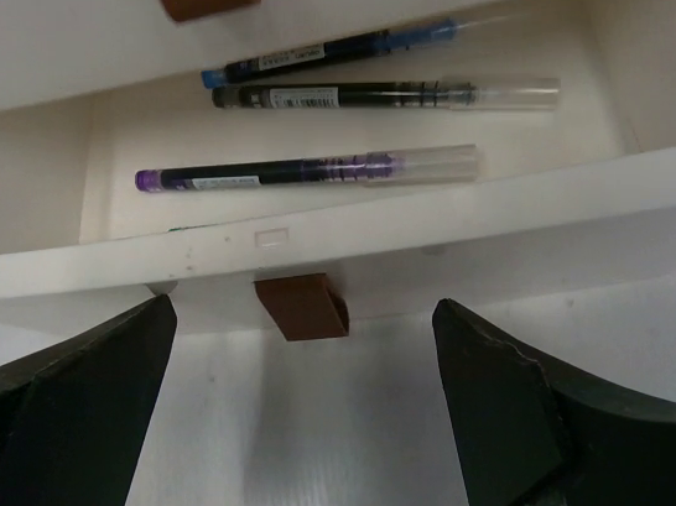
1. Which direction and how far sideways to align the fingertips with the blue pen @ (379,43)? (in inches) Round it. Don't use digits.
one inch to the right
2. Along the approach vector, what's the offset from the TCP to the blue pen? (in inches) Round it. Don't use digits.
five inches
